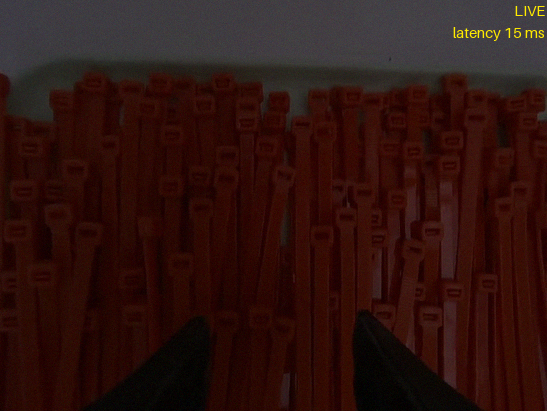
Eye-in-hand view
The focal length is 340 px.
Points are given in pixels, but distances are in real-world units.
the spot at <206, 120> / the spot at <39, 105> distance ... 6.6 centimetres
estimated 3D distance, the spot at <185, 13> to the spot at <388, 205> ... 12.5 centimetres
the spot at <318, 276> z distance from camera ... 13.6 centimetres
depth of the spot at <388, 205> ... 14.1 centimetres
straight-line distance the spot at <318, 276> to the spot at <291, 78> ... 8.6 centimetres
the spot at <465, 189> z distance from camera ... 14.3 centimetres
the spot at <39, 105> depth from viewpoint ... 13.2 centimetres
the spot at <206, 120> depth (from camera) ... 13.7 centimetres
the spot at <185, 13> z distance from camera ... 14.9 centimetres
